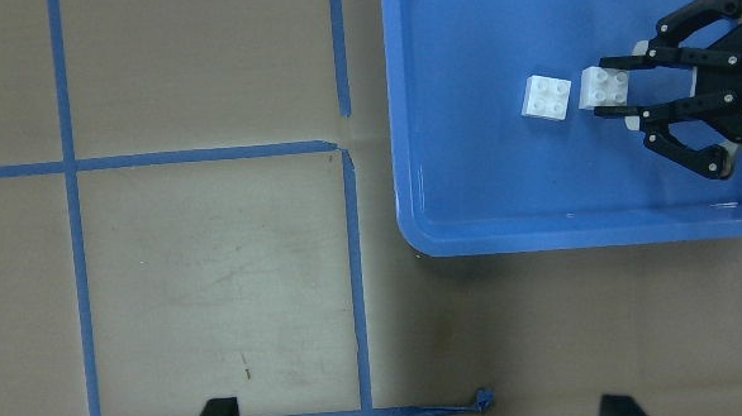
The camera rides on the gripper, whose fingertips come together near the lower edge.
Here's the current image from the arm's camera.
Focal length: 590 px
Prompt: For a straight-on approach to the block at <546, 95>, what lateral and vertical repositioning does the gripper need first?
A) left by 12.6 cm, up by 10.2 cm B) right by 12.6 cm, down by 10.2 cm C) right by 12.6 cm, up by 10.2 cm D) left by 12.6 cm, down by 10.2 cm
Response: C)

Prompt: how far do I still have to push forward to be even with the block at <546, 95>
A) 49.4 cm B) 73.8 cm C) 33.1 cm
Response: C)

